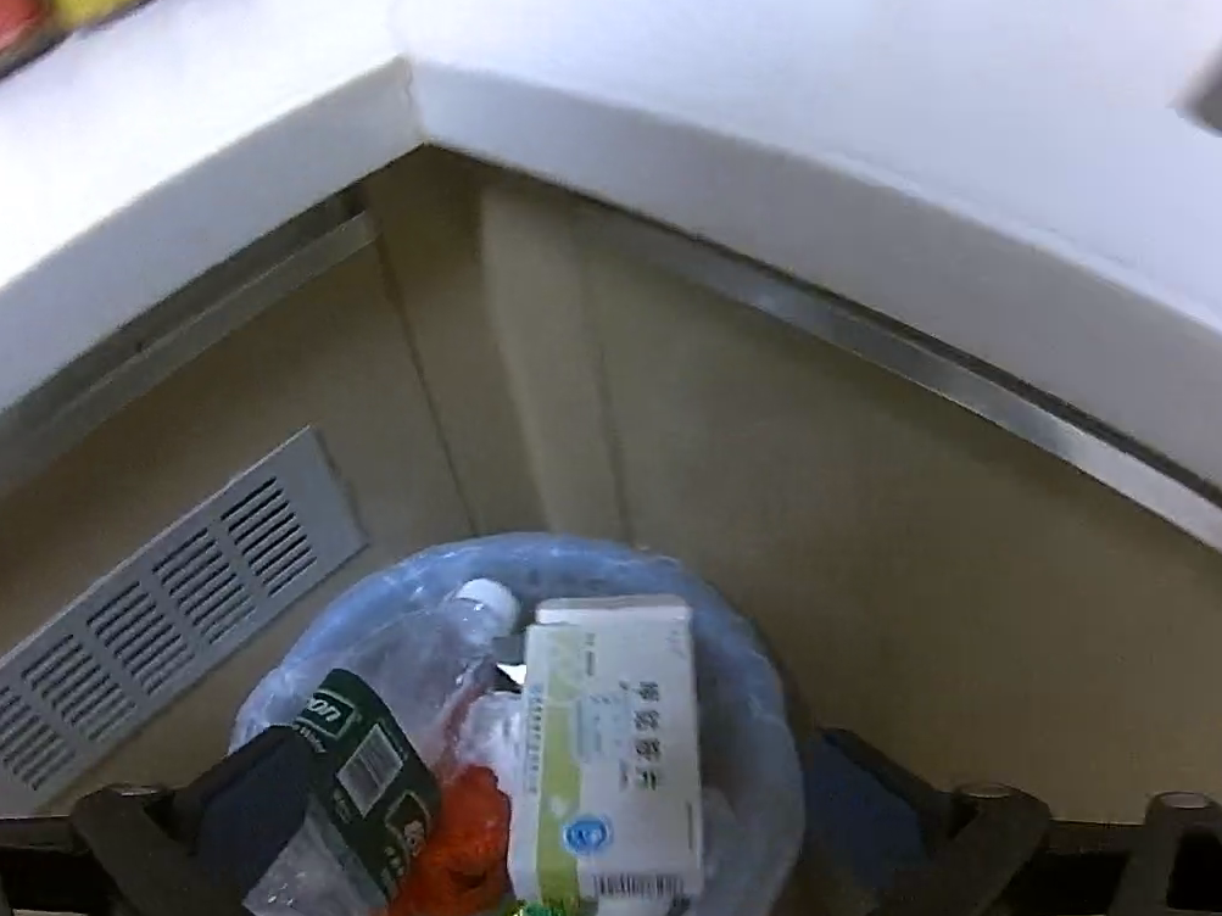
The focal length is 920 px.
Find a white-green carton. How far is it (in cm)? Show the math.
Location: (611, 771)
Edge pixels: (524, 750), (697, 748)
Size in the image = sqrt((697 - 524)^2 + (750 - 748)^2) = 173 px
Physical size: about 7.4 cm
Depth = focal length * physical size / size in the image = 920 * 7.4 / 173 = 39.4 cm
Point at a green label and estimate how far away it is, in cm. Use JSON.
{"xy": [374, 804], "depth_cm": 37.2}
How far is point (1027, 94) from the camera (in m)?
0.227
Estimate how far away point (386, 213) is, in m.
0.359
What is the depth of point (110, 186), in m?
0.283
